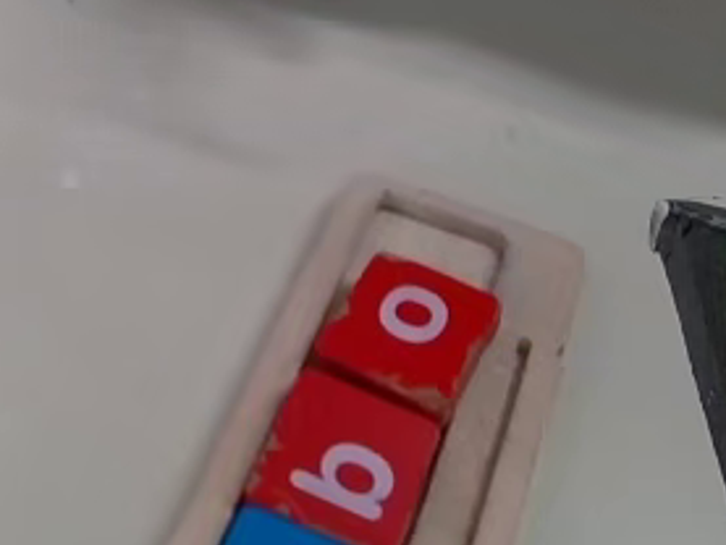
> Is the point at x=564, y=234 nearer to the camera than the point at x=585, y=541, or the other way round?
point at x=585, y=541
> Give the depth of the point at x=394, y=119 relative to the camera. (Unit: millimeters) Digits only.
266
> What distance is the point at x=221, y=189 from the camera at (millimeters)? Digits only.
250
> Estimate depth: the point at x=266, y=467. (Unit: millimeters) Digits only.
204
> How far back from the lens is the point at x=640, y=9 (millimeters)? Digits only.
298
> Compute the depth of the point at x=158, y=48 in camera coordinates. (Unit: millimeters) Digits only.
273
